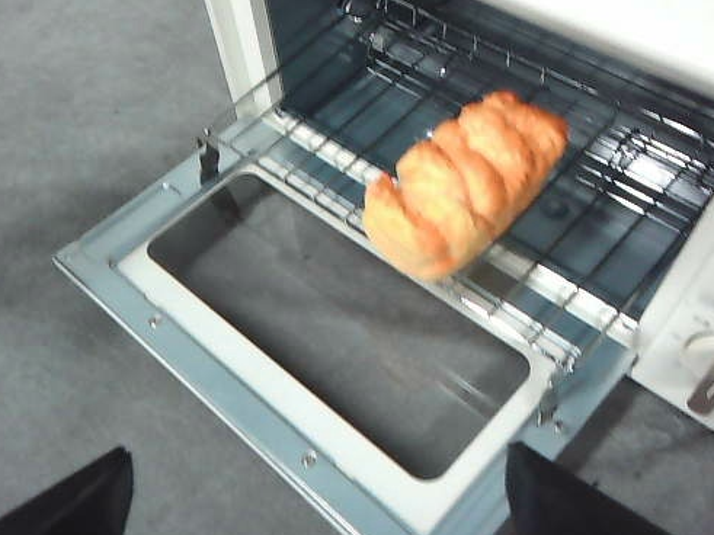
(1) How far must the arm move sideways so the gripper is aligned with the oven (centimeters)? Answer in a sentence.
Solution: Measured left/right from the fingertips, the oven sits 3.7 centimetres to the right.
(2) am I lined up on the bread located at (470, 179) to within 4.8 centimetres
Solution: no
(3) What is the remaining forward travel for the fingers to reach the oven (centimeters)? Answer in a sentence.
Solution: Only counting the approach direction, the oven is forward of the fingertip plane by 23.0 centimetres.
